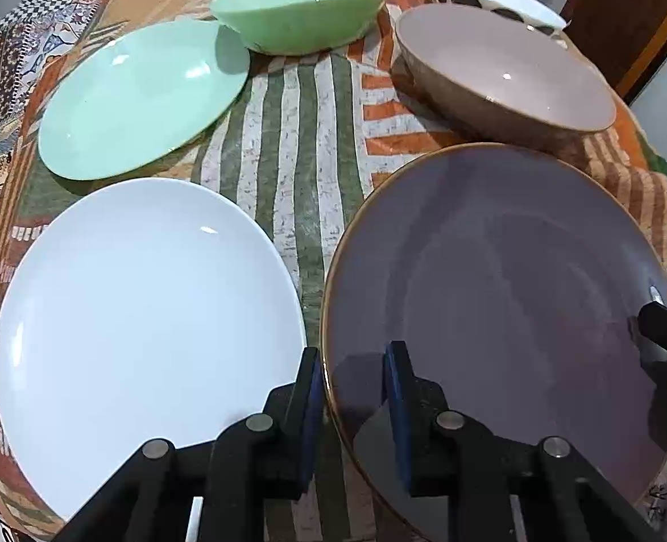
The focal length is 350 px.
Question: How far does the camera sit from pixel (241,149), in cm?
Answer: 19.5 centimetres

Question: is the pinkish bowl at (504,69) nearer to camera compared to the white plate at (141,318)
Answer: no

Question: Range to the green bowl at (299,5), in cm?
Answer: 16.5 centimetres

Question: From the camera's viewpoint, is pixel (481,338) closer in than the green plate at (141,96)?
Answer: yes

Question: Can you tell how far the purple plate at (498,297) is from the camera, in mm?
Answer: 146 millimetres

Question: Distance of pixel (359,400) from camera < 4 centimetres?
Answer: no

